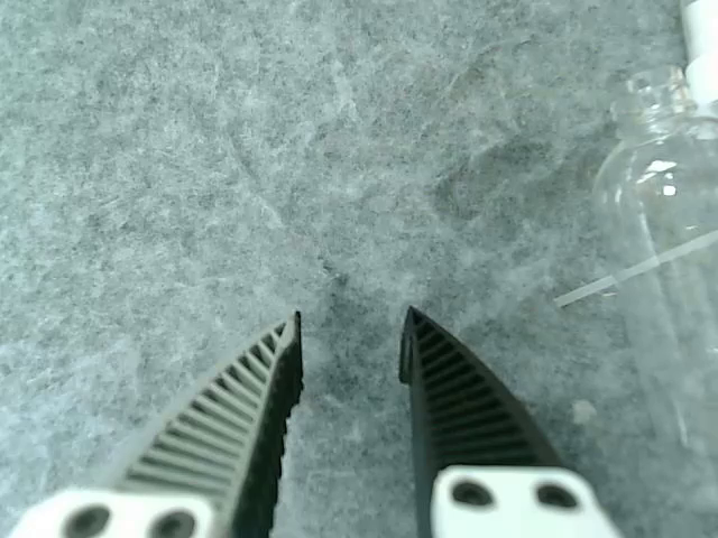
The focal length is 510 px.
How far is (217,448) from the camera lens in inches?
3.51

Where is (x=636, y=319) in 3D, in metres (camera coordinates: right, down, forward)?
(0.078, 0.013, 0.142)

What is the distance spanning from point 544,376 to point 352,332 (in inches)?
2.14

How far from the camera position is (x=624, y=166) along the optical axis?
151 millimetres

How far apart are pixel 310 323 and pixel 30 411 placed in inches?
3.24

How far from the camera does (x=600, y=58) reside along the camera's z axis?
158 mm

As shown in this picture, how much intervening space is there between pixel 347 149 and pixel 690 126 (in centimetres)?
10.2

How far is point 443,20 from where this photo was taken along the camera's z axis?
0.161 m

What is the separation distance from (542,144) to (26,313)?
0.160 meters

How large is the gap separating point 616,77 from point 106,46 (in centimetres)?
16.1

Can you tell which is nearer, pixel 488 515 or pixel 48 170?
pixel 488 515

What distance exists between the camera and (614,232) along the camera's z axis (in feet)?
0.482

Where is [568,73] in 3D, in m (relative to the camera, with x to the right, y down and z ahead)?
(0.065, -0.062, 0.157)

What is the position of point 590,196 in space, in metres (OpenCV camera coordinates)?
(0.069, -0.023, 0.150)

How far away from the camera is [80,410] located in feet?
0.466

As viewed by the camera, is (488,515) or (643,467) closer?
(488,515)

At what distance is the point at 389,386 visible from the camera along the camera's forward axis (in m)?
0.140

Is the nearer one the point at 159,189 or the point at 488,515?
the point at 488,515

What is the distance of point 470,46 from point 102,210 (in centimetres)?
12.4

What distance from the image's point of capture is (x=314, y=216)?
0.149 metres

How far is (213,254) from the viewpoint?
148 millimetres
